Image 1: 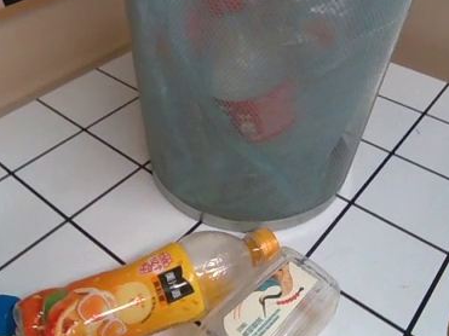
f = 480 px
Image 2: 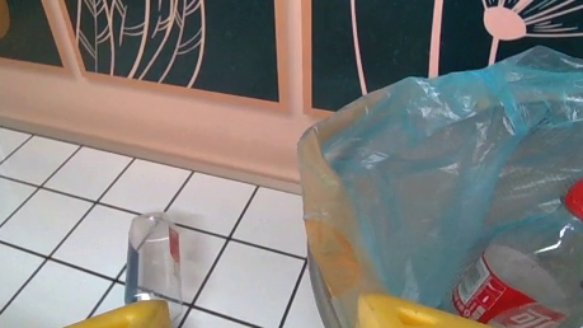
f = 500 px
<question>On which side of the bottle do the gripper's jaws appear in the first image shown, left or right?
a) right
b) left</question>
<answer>a)</answer>
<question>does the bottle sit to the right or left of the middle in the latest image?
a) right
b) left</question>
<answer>a)</answer>
